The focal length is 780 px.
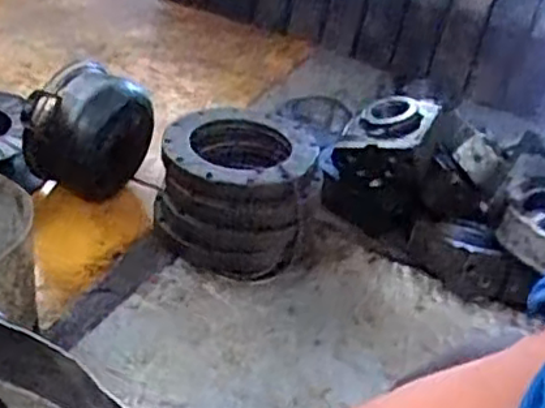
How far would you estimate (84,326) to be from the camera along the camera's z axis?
1.175 metres

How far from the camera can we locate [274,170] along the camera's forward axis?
1.310m

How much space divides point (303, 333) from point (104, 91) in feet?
1.753

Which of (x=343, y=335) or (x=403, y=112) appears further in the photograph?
(x=403, y=112)

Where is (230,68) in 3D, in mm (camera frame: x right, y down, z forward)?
(-118, -378, 2164)

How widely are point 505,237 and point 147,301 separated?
65.2cm

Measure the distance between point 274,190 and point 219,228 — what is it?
0.110m

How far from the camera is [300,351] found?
121.9cm

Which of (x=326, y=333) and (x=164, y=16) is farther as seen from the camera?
(x=164, y=16)

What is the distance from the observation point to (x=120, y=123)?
138.0cm

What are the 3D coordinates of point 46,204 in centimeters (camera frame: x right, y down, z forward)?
(-42.8, 0.0, 145.7)

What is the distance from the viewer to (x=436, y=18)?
2523mm

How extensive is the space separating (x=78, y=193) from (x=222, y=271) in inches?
13.60

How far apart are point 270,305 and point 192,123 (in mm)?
354

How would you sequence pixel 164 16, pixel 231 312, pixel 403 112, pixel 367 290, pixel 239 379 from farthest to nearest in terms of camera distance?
pixel 164 16, pixel 403 112, pixel 367 290, pixel 231 312, pixel 239 379

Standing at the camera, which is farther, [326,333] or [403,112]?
[403,112]

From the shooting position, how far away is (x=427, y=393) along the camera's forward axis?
1.075 feet

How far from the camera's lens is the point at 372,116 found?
157.9 cm

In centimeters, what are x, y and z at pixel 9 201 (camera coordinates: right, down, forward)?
(-40.1, -0.4, 117.3)

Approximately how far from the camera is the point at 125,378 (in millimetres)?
1087

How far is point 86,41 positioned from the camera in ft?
7.011

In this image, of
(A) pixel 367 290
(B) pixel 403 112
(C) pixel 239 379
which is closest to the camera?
(C) pixel 239 379

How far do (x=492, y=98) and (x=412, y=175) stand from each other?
4.453 feet
